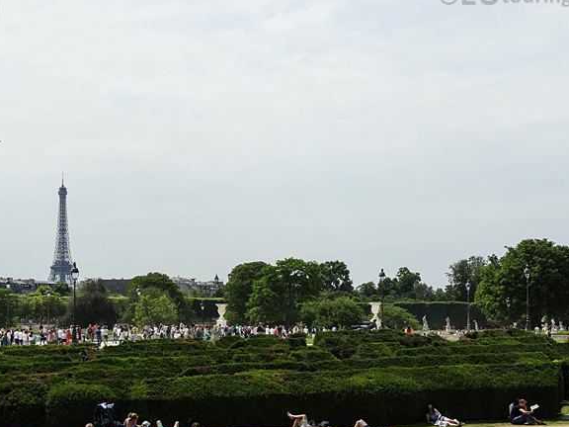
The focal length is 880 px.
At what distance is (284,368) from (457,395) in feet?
20.4

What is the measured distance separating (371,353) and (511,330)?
19.3 m

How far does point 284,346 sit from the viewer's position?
40817mm

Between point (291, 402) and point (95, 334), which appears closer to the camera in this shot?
point (291, 402)

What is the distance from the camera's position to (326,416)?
2253 centimetres

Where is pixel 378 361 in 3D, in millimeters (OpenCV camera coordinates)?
(3018, 4727, 28180)

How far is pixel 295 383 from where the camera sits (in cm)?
2296

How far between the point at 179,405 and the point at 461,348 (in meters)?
16.0

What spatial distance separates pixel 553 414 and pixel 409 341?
19636 mm

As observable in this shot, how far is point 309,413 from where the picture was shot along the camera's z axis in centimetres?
2245

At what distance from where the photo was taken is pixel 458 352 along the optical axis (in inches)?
1333

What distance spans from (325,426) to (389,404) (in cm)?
214

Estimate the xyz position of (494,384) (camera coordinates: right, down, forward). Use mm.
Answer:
(5651, 4589, 23757)

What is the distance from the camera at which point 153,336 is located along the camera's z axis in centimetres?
6313

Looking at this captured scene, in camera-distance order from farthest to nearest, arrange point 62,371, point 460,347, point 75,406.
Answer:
point 460,347 → point 62,371 → point 75,406

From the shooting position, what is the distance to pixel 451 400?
23.4m

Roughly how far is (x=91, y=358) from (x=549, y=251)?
51.5 metres

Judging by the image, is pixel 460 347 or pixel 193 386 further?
pixel 460 347

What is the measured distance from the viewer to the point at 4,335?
56.1 meters

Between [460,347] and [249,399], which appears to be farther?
[460,347]

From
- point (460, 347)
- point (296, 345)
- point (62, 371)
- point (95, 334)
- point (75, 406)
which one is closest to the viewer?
point (75, 406)

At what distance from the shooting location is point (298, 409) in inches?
882

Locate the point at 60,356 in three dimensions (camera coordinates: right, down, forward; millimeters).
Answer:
(-9300, 5934, 36376)
